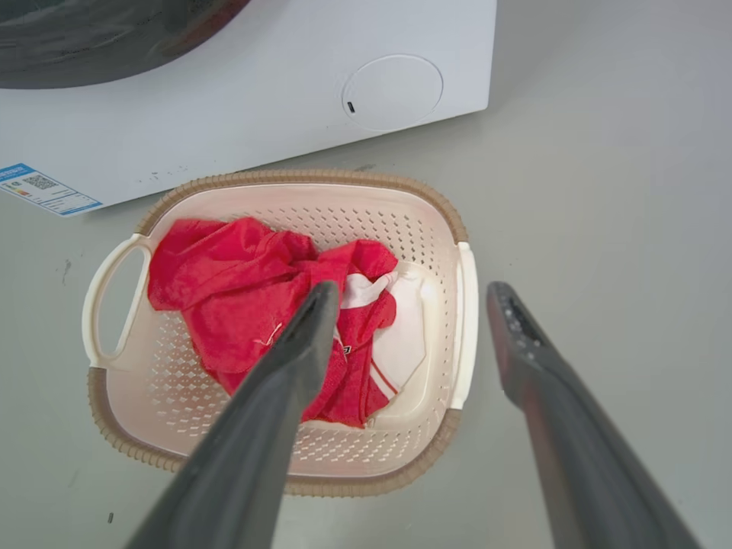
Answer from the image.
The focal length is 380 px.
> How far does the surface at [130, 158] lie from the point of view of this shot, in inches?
around 18.7 in
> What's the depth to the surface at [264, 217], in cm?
around 41.1 cm
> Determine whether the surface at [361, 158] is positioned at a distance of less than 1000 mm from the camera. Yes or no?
yes
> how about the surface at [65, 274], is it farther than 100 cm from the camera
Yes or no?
no
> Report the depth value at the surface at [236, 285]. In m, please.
around 0.381 m
